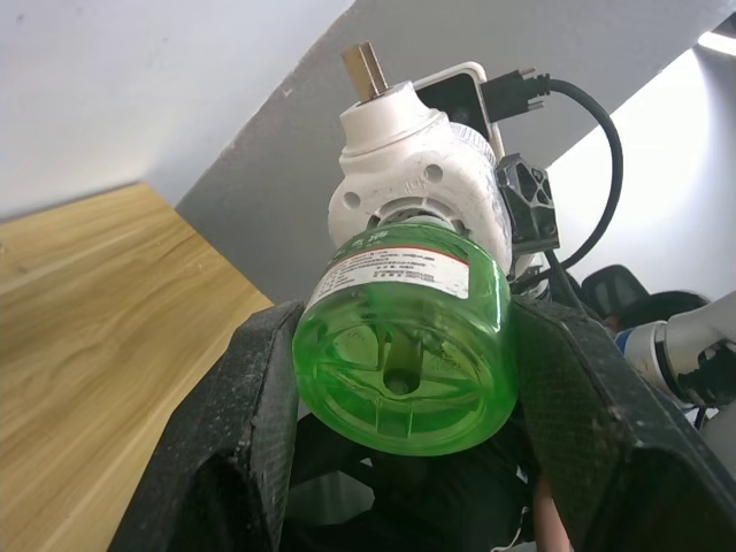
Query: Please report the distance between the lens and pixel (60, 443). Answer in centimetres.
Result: Depth: 28.6 centimeters.
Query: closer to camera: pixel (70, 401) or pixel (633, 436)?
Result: That's pixel (633, 436).
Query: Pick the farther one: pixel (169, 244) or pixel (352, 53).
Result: Pixel (169, 244) is further away.
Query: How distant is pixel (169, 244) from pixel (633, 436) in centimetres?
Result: About 53.0 centimeters, straight-line.
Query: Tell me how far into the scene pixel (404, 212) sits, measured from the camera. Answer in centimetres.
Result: Close to 13.8 centimeters.
